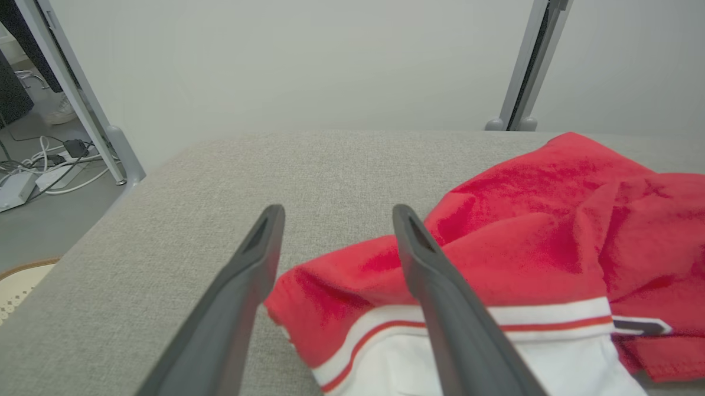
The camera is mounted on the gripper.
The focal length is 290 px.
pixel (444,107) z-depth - 68.2 centimetres
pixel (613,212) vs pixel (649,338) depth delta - 3.0 centimetres
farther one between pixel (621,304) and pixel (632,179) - pixel (632,179)
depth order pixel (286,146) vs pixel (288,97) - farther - pixel (288,97)
